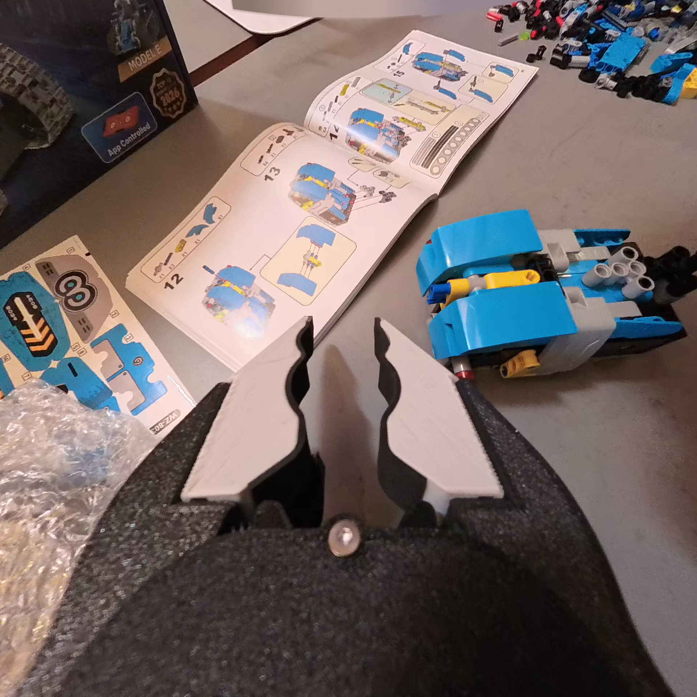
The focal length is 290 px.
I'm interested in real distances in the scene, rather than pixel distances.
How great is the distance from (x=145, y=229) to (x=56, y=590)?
0.663ft

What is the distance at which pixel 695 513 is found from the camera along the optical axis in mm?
139

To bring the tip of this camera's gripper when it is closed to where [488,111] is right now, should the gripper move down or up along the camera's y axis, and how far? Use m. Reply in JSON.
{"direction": "up", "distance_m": 0.179}

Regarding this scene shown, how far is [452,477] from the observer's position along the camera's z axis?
6.6cm

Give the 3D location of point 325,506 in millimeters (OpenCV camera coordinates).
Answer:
(-11, 77, 142)

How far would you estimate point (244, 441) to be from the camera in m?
0.07

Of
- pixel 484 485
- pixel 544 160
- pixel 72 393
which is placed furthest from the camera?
pixel 544 160

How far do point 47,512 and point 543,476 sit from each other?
15.9 cm

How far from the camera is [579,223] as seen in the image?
0.20 meters

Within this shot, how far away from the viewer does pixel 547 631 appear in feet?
0.14

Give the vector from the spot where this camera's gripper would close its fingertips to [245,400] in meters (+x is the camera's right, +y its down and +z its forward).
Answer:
(-0.030, 0.030, -0.067)

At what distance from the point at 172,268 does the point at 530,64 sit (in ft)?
1.20

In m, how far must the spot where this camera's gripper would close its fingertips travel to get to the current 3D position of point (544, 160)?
0.21

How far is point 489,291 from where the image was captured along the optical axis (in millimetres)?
124

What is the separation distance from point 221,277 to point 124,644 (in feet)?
0.57

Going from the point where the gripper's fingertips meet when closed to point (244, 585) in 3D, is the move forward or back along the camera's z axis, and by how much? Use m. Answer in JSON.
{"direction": "back", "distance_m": 0.107}

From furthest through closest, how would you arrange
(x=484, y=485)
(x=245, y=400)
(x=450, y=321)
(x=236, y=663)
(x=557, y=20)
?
(x=557, y=20) > (x=450, y=321) > (x=245, y=400) > (x=484, y=485) > (x=236, y=663)

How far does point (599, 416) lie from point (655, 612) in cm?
8.3

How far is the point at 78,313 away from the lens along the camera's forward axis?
18.2 centimetres

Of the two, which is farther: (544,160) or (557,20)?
(557,20)

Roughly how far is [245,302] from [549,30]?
0.39m

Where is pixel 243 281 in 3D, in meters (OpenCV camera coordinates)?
(-0.066, -0.042, 0.183)

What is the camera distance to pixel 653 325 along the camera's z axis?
128 millimetres

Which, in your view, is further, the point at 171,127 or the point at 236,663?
the point at 171,127

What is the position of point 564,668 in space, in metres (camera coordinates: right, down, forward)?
(0.028, 0.042, 0.039)

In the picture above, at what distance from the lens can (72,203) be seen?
0.21m

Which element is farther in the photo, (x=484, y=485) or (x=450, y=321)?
(x=450, y=321)
